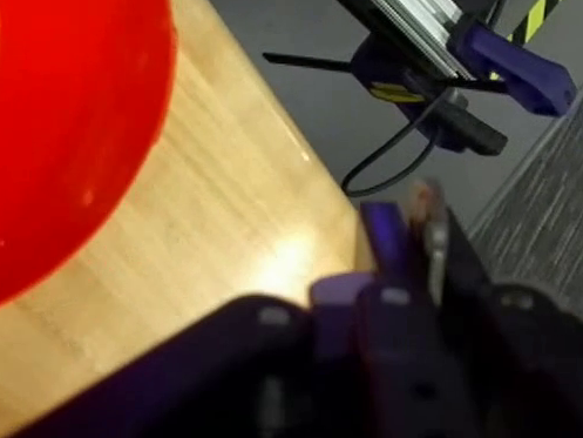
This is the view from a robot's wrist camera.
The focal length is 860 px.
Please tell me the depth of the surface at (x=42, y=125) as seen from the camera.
0.248 meters.
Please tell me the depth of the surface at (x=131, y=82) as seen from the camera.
0.227 meters.
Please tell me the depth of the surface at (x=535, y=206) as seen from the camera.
1.999 meters.
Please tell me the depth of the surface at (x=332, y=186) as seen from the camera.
0.364 meters.
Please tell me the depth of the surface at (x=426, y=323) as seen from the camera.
0.122 meters.
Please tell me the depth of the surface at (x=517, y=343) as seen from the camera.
0.119 meters.
